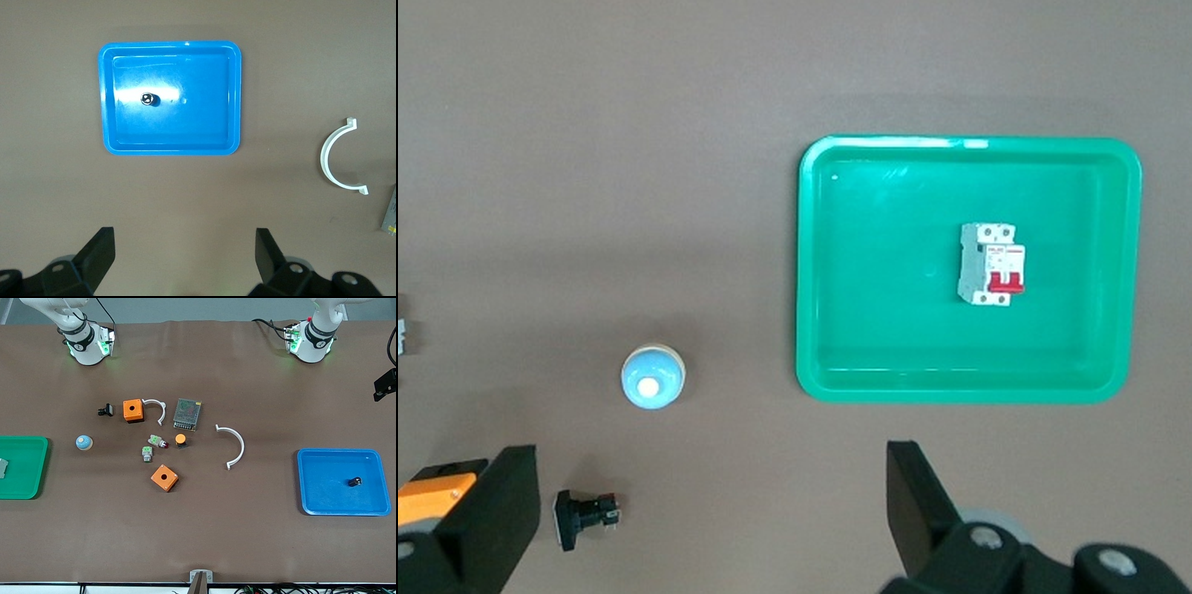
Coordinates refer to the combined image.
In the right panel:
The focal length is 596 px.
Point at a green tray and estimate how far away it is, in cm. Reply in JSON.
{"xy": [817, 266], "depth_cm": 58.6}
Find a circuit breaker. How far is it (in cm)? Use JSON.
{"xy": [991, 264], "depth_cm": 54.0}
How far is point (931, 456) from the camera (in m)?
0.626
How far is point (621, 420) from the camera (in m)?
0.621
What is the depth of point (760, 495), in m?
0.630
